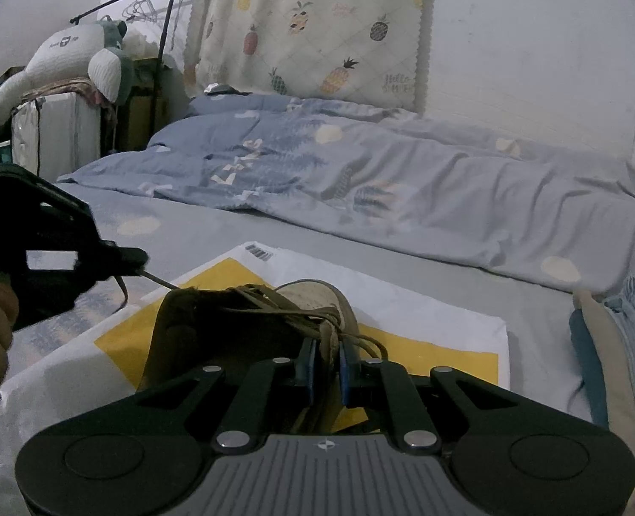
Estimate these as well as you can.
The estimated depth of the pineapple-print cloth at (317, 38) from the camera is 43.0in.
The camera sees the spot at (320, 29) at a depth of 42.3in.
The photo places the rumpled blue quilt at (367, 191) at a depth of 27.9in.
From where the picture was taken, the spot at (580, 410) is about 8.4in away.
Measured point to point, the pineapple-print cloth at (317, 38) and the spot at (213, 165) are 30.7in apart.
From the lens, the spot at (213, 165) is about 31.2in away.
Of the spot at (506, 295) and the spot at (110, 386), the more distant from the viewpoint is the spot at (506, 295).
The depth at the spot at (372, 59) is 41.9in.
